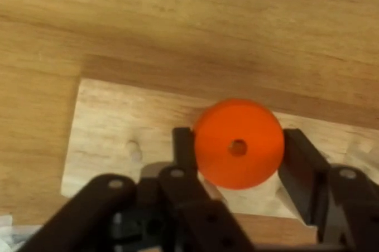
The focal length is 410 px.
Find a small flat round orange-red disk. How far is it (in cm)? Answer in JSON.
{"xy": [233, 128], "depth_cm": 15.8}
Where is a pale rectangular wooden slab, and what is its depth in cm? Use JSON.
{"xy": [104, 122], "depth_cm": 17.2}
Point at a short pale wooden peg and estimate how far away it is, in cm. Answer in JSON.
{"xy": [135, 151], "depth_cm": 17.6}
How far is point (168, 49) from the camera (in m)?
0.182
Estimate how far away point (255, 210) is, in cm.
20.7
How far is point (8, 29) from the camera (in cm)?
16.5
